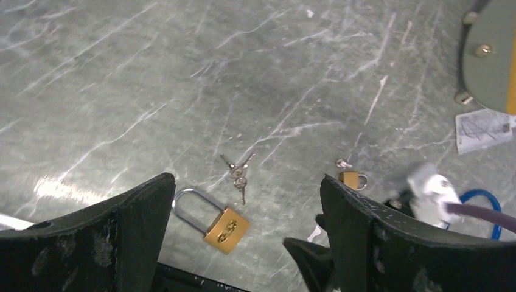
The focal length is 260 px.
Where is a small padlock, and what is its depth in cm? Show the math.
Pixel: (224, 233)
Endpoints: (199, 230), (218, 201)
Size in the image = √((218 - 199)² + (230 - 201)²) = 35 px
Real size ≈ 5.0 cm
Distance = focal length · real size / size in the image = 260 · 5.0 / 35 = 37.1 cm
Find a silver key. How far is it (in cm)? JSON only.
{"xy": [237, 168], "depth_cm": 39.2}
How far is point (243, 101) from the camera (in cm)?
38.6
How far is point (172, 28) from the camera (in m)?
0.348
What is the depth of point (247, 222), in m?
0.389
